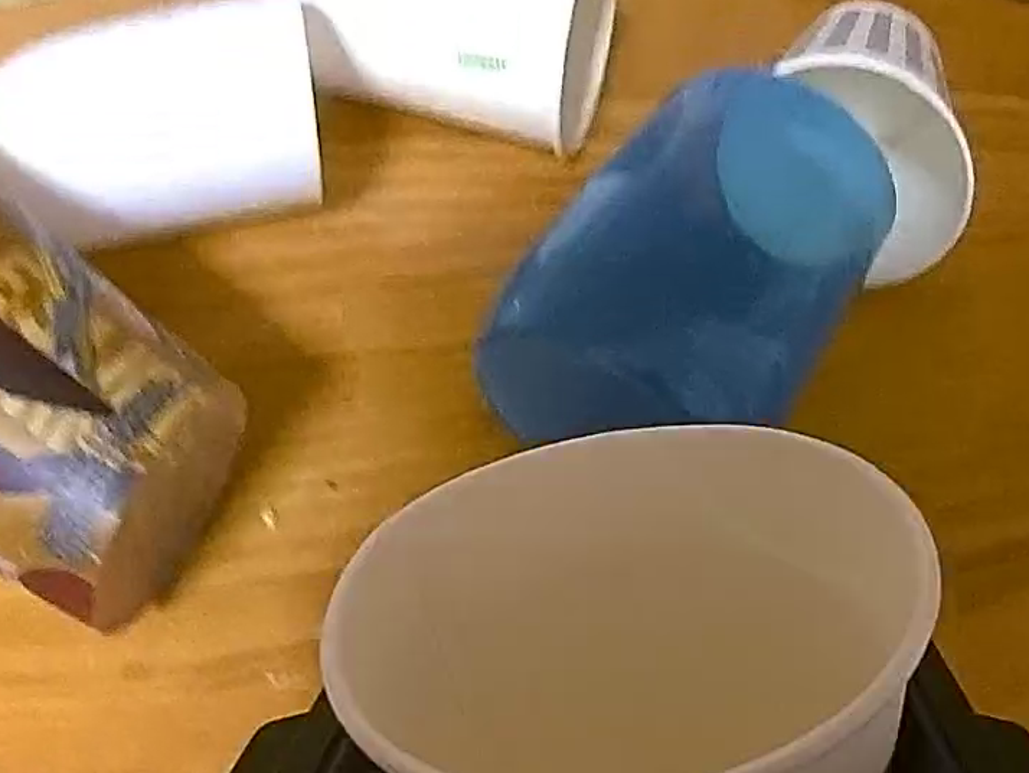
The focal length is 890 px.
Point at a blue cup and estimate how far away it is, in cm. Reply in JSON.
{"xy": [692, 283], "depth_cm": 18.1}
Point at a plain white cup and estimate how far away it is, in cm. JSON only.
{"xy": [165, 120], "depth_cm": 18.3}
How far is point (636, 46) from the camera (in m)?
0.309
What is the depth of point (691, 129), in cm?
20.0
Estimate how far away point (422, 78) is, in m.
0.232
